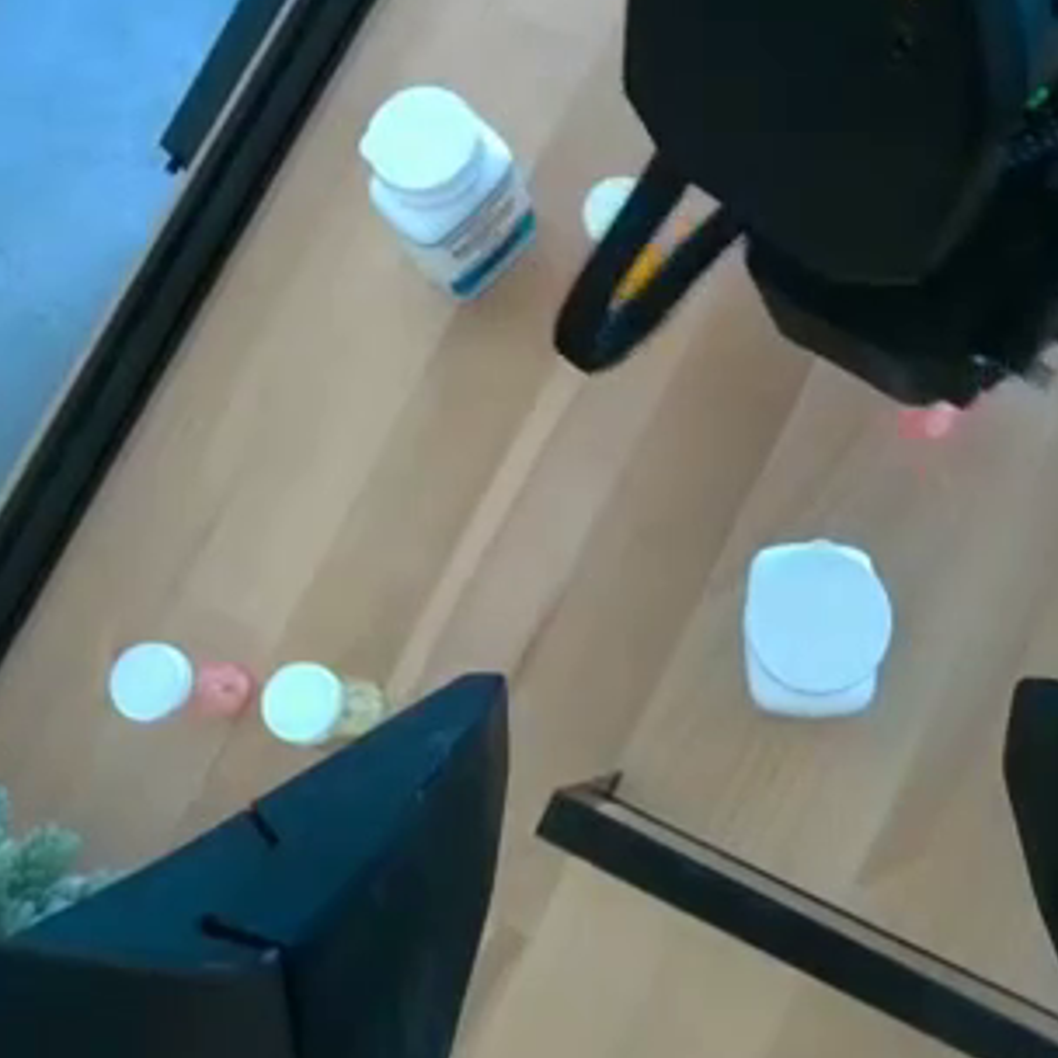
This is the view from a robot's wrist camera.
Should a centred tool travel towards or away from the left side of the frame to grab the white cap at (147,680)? towards
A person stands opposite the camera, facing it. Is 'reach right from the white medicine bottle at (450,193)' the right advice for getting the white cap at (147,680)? yes
